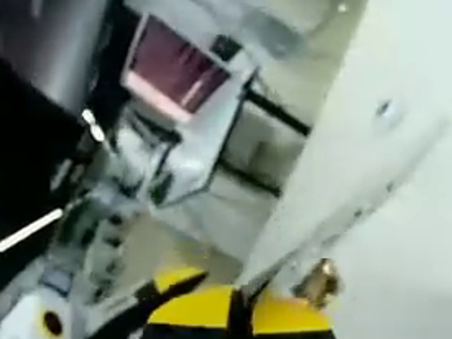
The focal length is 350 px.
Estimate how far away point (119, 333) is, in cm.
25.9
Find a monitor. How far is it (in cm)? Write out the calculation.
Location: (168, 73)
Opposite edges: (132, 47), (206, 99)
Size in the image = √((206 − 132)² + (99 − 47)²) = 90 px
Physical size ≈ 21.3 cm
Distance = focal length × physical size / size in the image = 350 × 21.3 / 90 = 82.8 cm
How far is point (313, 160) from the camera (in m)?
0.539
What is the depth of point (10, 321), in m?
0.193
